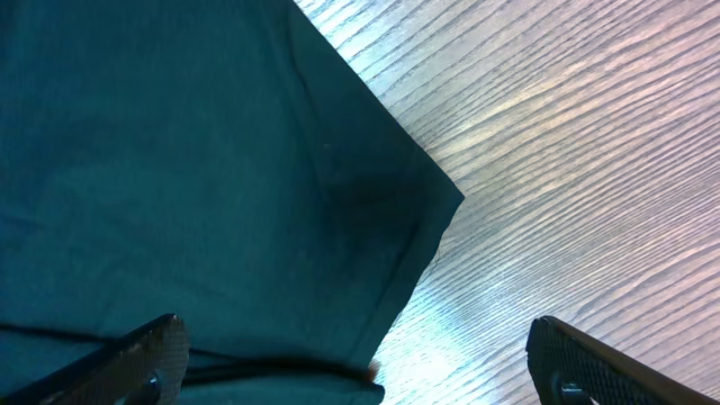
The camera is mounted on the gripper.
**How far must I push the gripper forward so the fingertips line up with the black fabric at pixel 226,197 (cm)?**
16.5 centimeters

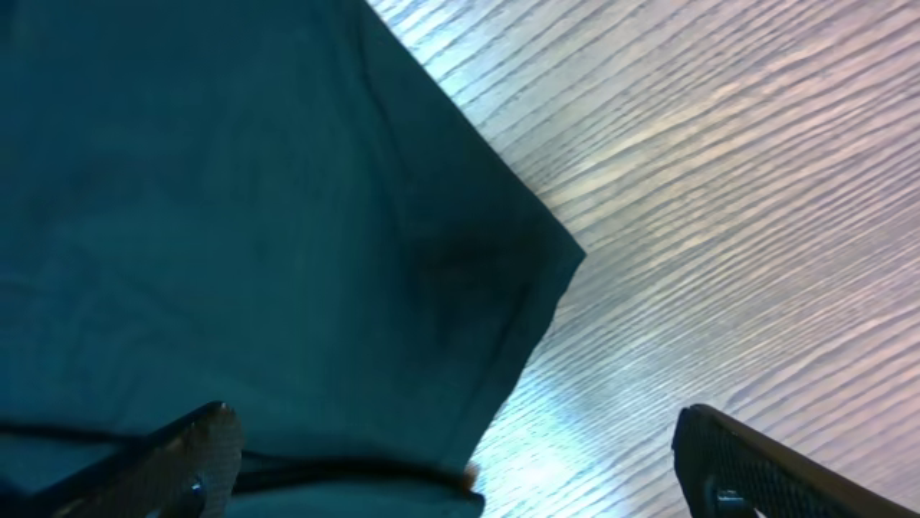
**How far must I push the gripper forward so the fingertips line up with the black fabric at pixel 285,253 (cm)?**
16.4 centimeters

